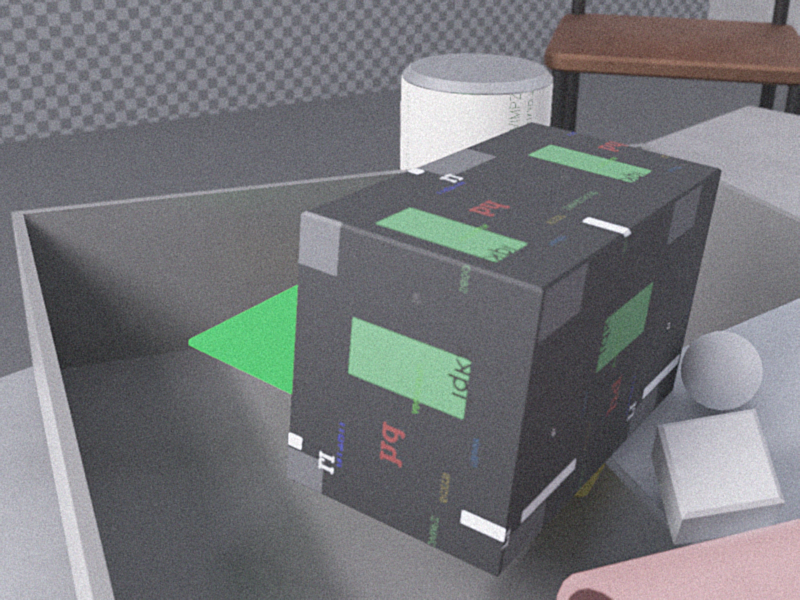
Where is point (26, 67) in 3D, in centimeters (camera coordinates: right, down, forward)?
(-98.1, -61.0, 285.4)

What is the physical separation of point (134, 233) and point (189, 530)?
0.145 m

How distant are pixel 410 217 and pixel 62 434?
0.108 metres

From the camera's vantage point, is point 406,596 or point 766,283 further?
point 766,283

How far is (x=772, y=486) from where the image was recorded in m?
0.287

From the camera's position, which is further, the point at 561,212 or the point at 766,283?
the point at 766,283

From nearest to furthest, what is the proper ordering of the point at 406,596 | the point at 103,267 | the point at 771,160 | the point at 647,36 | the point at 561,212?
the point at 561,212 → the point at 406,596 → the point at 103,267 → the point at 771,160 → the point at 647,36

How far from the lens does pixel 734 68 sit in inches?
68.39

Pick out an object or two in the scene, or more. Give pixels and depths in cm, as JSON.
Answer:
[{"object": "box", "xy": [491, 331], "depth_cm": 24.5}]

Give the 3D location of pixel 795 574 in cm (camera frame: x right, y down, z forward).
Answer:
(7.2, 5.0, 19.7)

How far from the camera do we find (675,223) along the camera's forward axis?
1.001 ft

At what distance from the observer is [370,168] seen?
107.41 inches

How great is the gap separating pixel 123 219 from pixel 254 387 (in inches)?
3.50

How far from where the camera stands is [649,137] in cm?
301.9

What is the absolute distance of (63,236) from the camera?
44.7 cm

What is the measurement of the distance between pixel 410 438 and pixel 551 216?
6.7 cm

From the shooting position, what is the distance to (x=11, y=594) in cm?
34.0

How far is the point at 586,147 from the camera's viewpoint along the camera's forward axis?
0.338 metres
